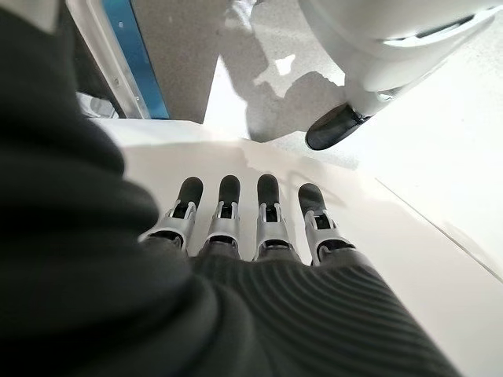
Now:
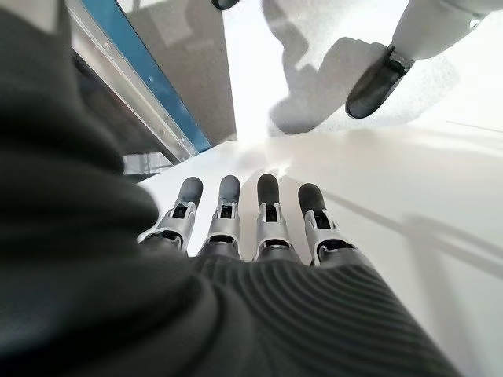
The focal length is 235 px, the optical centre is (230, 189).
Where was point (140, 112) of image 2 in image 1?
[98, 54]
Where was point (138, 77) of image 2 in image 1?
[107, 19]
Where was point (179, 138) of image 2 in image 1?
[134, 96]
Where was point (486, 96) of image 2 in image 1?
[418, 169]
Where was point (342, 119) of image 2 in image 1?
[299, 144]
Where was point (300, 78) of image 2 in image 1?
[275, 91]
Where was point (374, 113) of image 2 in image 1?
[327, 149]
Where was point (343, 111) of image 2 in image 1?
[302, 137]
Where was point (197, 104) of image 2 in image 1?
[178, 75]
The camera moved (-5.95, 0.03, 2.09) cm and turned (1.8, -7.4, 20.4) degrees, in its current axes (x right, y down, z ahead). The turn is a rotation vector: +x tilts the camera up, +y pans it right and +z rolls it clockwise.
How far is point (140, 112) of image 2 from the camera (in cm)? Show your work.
Same point in image 1: (98, 54)
Lens distortion: small
With the camera's turn undone = (98, 54) rotated by (-1.8, 7.4, -20.4) degrees = (103, 117)
Shift in x = 103 - 140 = -37 px
Pixels from centre = 103 - 230 = -127 px
Depth = (focal length × move right - pixels from centre × move ahead) / shift = (235 × (-5.95) - (-127) × 2.09) / (-37) = (-1398.25 - (-265.43)) / (-37) = -1132.82 / (-37) = 30.6 cm
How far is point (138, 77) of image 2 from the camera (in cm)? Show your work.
Same point in image 1: (107, 19)
Lens distortion: small
With the camera's turn undone = (107, 19) rotated by (-1.8, 7.4, -20.4) degrees = (100, 84)
Shift in x = 100 - 138 = -38 px
Pixels from centre = 100 - 230 = -130 px
Depth = (focal length × move right - pixels from centre × move ahead) / shift = (235 × (-5.95) - (-130) × 2.09) / (-38) = (-1398.25 - (-271.7)) / (-38) = -1126.55 / (-38) = 29.6 cm
